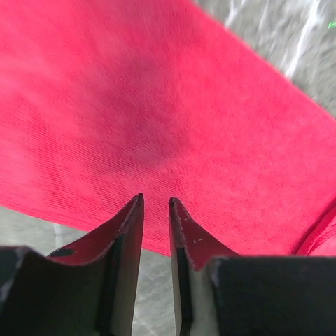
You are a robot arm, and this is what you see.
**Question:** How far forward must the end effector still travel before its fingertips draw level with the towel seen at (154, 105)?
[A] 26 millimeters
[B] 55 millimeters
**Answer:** [B] 55 millimeters

